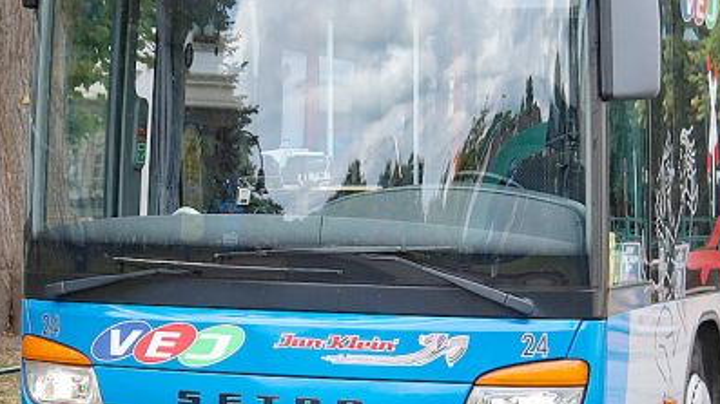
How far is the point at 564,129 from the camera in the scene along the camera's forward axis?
8.44 meters

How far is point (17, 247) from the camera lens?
19137 millimetres

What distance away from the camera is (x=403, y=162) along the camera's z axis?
8.32 m

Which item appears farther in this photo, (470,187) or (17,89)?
(17,89)

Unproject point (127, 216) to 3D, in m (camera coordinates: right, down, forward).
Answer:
(-0.92, 0.06, 8.65)

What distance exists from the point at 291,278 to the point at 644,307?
1588mm

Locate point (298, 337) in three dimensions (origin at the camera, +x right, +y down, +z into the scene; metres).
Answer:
(-0.23, 0.51, 8.34)

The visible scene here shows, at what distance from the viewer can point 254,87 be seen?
8.52 metres

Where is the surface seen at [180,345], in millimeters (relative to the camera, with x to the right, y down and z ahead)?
(-693, 555, 8492)

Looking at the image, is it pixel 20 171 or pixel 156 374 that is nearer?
pixel 156 374

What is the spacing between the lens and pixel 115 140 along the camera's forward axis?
8.71m

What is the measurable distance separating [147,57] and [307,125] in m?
0.79

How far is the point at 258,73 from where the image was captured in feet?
28.0

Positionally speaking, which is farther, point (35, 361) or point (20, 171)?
point (20, 171)

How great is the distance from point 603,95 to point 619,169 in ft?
1.45

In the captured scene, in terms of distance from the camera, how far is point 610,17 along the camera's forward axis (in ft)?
27.6

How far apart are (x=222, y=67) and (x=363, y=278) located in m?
1.03

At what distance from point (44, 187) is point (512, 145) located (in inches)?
75.6

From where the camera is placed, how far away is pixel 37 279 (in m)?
8.82

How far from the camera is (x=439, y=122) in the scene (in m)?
8.35

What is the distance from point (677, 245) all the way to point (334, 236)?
208 centimetres
